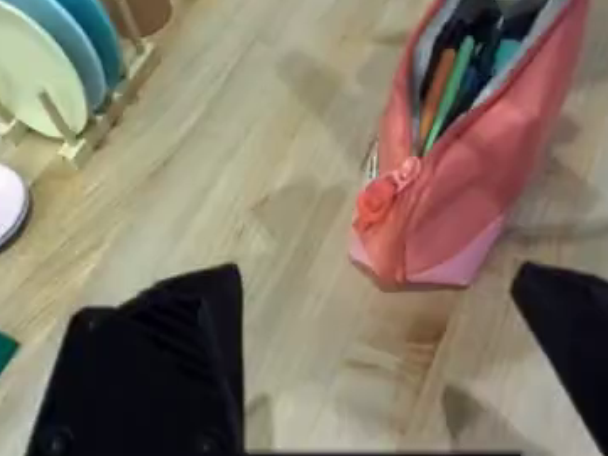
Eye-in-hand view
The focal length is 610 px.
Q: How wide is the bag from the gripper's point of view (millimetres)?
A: Approximately 94mm.
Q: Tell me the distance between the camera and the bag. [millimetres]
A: Approximately 325mm.
